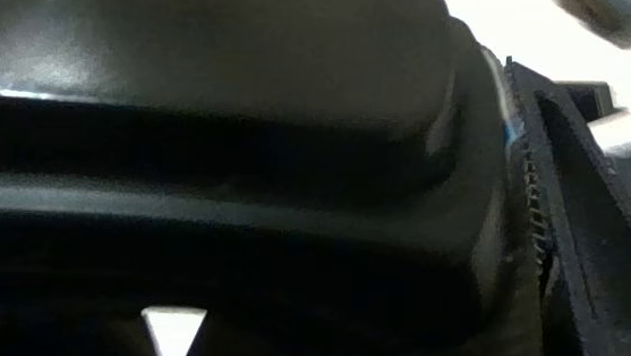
A string stretched from the spot at (355, 11) to the spot at (214, 32) would measure 1.5 centimeters.
The distance between the lens and the spot at (202, 100) is 5.8 centimeters.
The spot at (428, 52) has a depth from the camera of 6.8 centimeters.
distance from the spot at (202, 100) to the spot at (219, 161) is roughly 0.5 centimeters
The direct distance between the spot at (428, 52) and the spot at (37, 287) works out to 3.9 centimeters.
